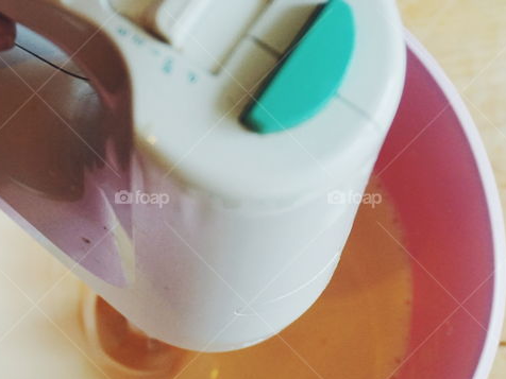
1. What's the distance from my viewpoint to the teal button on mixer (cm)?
32.5 centimeters
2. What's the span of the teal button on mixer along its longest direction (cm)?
4.1 centimeters
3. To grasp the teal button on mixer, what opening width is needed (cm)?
1.7 centimeters
